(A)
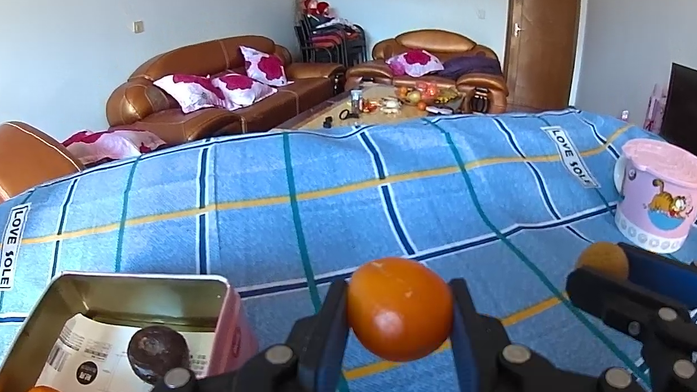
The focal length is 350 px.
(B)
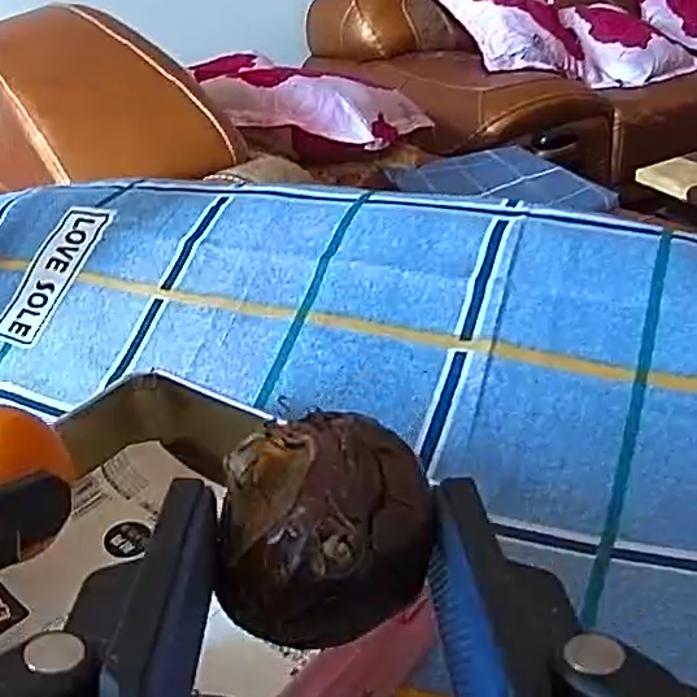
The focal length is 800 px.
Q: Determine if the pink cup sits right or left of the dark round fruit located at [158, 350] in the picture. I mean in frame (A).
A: right
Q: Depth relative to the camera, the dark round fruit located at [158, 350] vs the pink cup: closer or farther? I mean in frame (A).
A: closer
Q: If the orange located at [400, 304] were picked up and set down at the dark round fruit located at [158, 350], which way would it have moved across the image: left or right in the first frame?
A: left
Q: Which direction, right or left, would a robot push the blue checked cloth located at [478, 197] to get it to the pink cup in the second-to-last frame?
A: right
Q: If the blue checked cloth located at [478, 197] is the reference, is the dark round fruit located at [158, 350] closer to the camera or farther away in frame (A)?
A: closer
